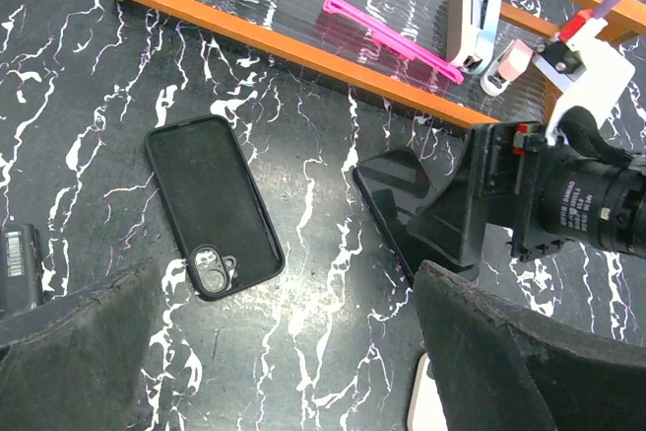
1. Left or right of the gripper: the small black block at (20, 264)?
left
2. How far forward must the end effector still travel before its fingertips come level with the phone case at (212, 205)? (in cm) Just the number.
15.4
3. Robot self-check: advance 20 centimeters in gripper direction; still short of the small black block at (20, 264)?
No.
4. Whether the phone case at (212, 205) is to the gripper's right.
No.
